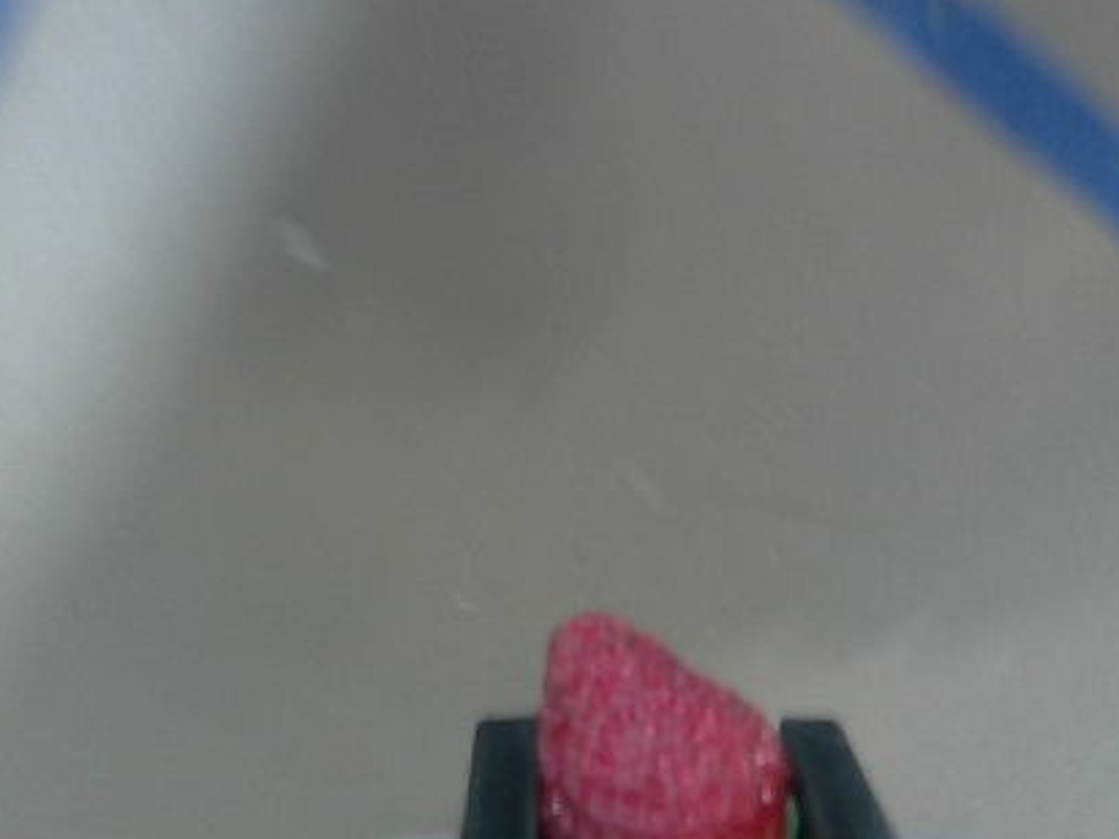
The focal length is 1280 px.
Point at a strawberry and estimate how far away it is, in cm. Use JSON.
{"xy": [657, 769], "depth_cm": 13.4}
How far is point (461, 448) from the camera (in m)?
0.200
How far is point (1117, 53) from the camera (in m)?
0.166
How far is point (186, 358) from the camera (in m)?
0.200
